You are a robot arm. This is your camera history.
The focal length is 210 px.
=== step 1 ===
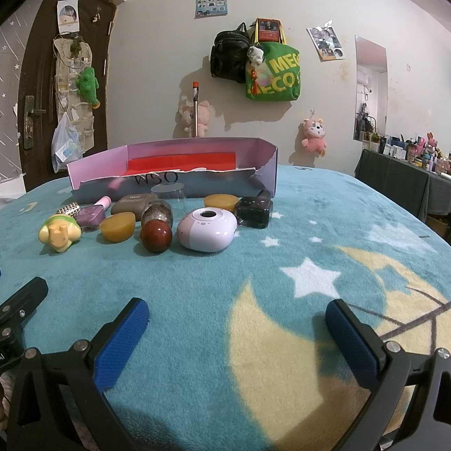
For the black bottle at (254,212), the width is 1.4 inches.
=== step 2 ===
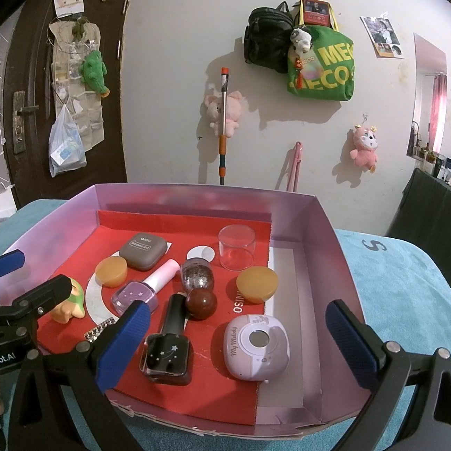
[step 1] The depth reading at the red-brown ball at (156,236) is 6.1 inches.
